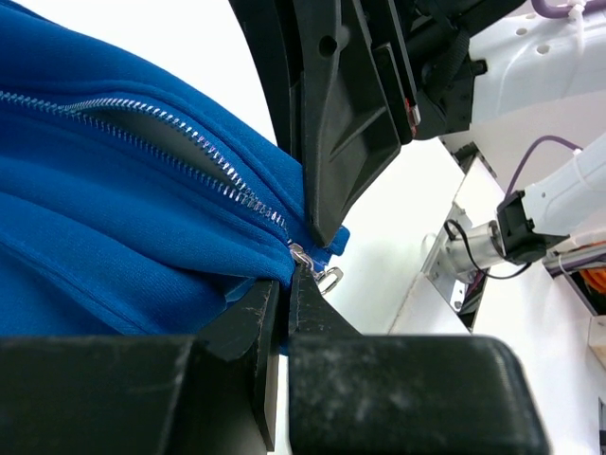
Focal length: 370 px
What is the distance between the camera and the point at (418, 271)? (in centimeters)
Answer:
54.1 centimeters
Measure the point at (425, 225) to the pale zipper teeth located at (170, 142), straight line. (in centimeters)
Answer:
53.1 centimeters
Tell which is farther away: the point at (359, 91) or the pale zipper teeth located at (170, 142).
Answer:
the point at (359, 91)
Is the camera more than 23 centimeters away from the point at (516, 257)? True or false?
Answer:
true
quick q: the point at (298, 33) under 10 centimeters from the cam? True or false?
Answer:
false
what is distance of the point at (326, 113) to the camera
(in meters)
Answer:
0.151 meters
